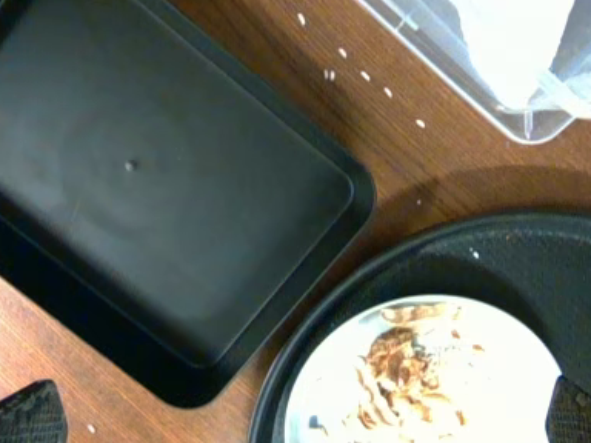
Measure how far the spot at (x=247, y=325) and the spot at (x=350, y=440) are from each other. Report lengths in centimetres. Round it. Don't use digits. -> ten centimetres
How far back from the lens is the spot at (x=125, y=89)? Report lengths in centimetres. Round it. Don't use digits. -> thirty-two centimetres
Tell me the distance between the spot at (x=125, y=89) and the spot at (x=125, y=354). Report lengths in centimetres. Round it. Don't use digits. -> seventeen centimetres
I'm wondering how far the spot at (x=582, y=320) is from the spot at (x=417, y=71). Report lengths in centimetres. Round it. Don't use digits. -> twenty centimetres
